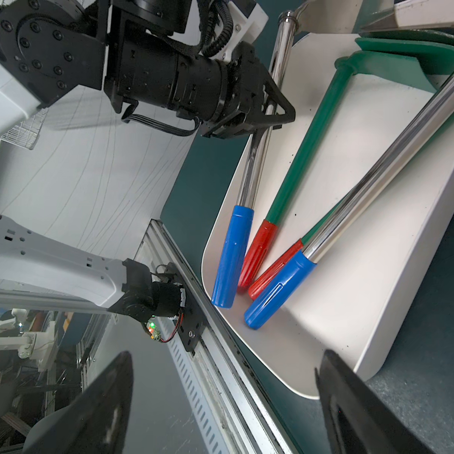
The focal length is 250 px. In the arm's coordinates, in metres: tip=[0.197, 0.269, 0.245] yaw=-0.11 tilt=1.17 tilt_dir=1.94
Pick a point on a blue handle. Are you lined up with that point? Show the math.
Blue handle: at (298, 268)
Spot straight below the gripper: (409, 370)
Offset right in the image ≈ -0.068 m
Offset up in the image ≈ 0.094 m
Image right, in the arm's axes = (cos(yaw), sin(yaw)) = (cos(-0.11), sin(-0.11)) = (0.994, -0.110)
Image up, in the arm's axes = (-sin(yaw), cos(yaw)) = (0.110, 0.994)
Move = offset right × image right + offset up × image up = -0.068 × (0.994, -0.110) + 0.094 × (0.110, 0.994) = (-0.057, 0.101) m
Target = tip + move = (0.197, 0.269) + (-0.057, 0.101) = (0.140, 0.370) m
Distance to move = √((-0.057)² + 0.101²) = 0.116 m
Lined up (within 0.02 m)? 0.116 ≥ 0.02, so no
